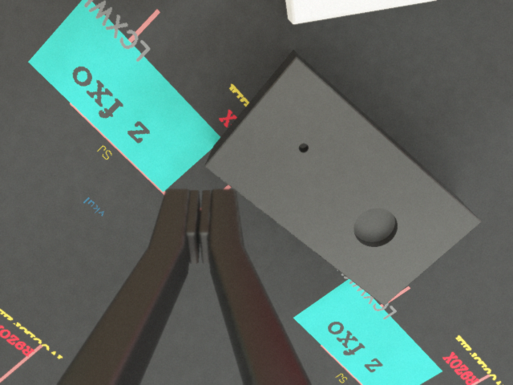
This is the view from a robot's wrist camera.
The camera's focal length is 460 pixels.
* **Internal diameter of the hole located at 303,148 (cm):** 0.4cm
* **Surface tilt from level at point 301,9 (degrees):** 0 deg
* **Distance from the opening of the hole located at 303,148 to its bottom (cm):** 0.7cm
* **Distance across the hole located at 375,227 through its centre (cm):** 1.9cm
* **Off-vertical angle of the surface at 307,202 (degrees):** 90 deg
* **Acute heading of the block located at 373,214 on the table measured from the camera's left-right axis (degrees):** 40 deg
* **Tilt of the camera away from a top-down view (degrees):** 22 deg
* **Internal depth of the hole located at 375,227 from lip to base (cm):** 0.5cm
